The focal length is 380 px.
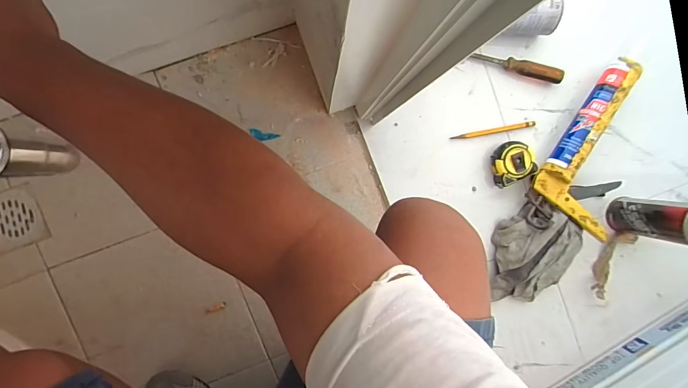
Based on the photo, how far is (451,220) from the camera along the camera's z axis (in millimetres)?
362

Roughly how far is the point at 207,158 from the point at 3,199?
0.652 m

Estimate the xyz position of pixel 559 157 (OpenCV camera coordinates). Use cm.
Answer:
(37.0, -6.3, 64.6)

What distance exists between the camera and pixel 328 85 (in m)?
0.663

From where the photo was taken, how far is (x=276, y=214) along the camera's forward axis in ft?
0.762

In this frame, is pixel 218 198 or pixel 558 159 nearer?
pixel 218 198

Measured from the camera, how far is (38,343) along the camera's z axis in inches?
26.24

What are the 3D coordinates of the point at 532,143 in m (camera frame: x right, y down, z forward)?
(0.335, -0.089, 0.669)

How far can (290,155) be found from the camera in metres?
0.672

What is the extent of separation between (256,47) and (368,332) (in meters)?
0.586

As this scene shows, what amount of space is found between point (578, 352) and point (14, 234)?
1.043 m

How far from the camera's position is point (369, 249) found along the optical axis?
23.1 centimetres

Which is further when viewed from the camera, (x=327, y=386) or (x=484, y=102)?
(x=484, y=102)

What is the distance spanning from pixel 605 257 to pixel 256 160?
0.698 meters

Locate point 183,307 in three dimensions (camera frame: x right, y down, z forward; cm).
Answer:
(-29.4, 20.8, 68.6)

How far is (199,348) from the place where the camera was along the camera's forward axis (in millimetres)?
690

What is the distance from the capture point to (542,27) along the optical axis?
0.617m

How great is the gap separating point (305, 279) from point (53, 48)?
231mm

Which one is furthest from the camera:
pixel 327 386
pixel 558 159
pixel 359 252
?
pixel 558 159

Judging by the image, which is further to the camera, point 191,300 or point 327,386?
point 191,300

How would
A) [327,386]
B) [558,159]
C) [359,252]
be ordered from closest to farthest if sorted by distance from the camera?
[327,386], [359,252], [558,159]

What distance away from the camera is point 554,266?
2.110 feet

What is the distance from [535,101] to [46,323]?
3.134 ft
